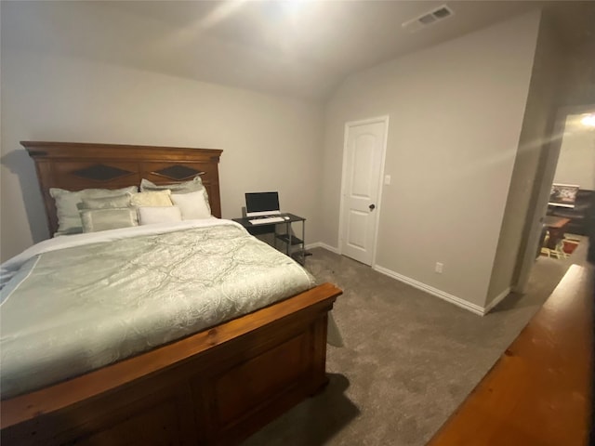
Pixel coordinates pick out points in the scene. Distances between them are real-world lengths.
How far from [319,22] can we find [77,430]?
2980 millimetres

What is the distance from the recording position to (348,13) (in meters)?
2.00

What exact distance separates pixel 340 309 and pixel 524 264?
2.15 meters

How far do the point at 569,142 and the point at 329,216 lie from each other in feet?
8.84

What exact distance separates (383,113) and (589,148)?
7.96ft

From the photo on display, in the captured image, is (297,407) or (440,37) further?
(440,37)

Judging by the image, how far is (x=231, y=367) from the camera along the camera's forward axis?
1.14m

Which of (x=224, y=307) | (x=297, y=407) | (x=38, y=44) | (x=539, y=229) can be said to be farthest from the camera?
(x=539, y=229)

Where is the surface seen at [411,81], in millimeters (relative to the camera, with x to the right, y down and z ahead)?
(1235, -1538, 2635)

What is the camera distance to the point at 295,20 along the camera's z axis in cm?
215

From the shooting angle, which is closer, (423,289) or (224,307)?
(224,307)

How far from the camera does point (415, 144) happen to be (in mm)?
2697

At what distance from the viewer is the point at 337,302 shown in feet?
8.23

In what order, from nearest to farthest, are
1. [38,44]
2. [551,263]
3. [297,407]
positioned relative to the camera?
1. [297,407]
2. [38,44]
3. [551,263]

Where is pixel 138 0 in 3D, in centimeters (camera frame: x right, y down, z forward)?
(-123, -173, 189)

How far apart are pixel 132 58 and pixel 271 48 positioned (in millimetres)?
1377

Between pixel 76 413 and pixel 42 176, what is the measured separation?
7.56 feet

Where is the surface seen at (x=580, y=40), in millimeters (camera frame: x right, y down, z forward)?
(2542, -1641, 2182)

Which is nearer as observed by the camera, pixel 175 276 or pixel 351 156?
pixel 175 276

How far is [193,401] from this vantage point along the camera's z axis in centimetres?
107

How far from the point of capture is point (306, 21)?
215 centimetres

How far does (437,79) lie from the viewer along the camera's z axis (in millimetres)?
2441

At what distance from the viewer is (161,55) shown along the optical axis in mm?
2434
